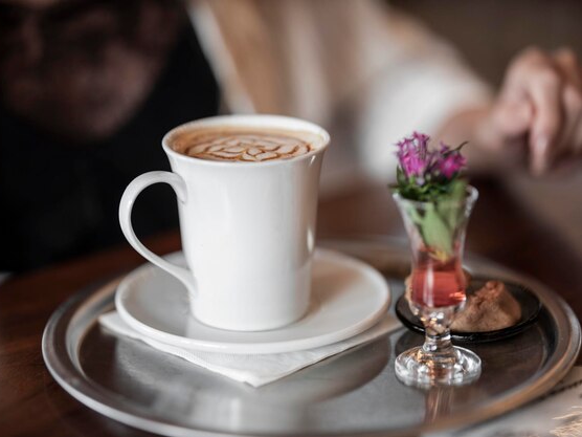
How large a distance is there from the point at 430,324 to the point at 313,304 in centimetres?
12

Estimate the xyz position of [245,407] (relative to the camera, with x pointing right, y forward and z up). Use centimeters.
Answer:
(-3, 48, -12)

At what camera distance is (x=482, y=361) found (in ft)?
1.73

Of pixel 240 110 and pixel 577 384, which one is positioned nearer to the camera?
pixel 577 384

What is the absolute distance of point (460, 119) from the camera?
1191 millimetres

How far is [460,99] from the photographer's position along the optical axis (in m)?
1.30

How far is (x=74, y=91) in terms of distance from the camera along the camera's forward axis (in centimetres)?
110

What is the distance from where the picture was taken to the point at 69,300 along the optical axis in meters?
0.64

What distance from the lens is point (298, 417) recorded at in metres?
0.46

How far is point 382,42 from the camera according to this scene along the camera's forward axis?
1.47m

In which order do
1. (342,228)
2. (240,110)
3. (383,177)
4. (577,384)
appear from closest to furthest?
(577,384) < (342,228) < (383,177) < (240,110)

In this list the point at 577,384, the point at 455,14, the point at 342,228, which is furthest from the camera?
the point at 455,14

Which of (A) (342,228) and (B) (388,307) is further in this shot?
(A) (342,228)

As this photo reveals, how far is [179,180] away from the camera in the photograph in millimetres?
538

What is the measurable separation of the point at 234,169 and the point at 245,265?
8 cm

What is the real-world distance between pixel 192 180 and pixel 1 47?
65 centimetres

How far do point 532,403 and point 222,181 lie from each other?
0.24 m

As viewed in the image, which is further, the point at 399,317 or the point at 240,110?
the point at 240,110

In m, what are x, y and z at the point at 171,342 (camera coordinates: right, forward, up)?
(-0.08, 0.54, -0.09)

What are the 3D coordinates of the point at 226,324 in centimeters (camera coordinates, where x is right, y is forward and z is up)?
(-5, 56, -8)

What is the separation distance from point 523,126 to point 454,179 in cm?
44

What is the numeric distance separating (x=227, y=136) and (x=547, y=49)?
7.37 ft

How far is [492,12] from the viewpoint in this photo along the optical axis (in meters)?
2.62
